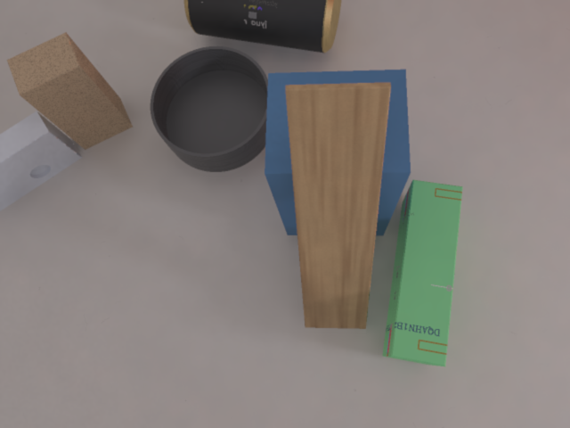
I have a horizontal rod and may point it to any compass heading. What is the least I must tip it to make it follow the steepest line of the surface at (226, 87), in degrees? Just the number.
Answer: 0
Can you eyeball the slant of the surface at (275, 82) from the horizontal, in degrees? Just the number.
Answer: 0
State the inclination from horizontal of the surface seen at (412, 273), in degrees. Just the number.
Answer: 0
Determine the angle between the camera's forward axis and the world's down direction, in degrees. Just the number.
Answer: 17
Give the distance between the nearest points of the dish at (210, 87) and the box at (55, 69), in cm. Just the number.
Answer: 2.8
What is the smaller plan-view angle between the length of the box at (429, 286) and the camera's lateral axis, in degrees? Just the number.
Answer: 80
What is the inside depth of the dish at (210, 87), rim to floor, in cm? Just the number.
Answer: 3.1
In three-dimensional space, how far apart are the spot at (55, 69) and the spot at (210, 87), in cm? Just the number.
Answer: 13.0
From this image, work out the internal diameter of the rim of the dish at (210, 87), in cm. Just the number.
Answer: 9.3
